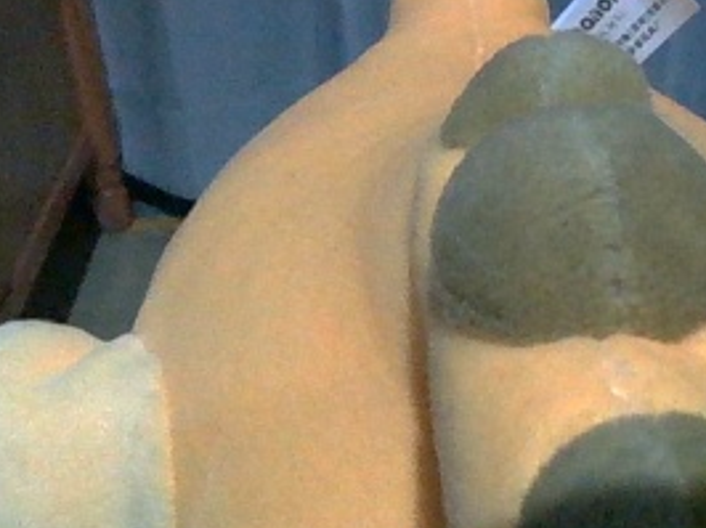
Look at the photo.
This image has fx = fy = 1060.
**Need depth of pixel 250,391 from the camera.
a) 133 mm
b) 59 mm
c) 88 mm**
a

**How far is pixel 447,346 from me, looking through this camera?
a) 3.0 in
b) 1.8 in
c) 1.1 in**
a

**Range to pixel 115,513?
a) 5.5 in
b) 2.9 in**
a

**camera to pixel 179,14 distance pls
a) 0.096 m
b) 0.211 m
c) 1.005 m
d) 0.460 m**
c

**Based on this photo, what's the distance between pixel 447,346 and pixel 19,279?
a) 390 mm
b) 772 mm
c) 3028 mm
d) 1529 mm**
b

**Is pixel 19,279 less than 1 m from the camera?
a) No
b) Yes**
b

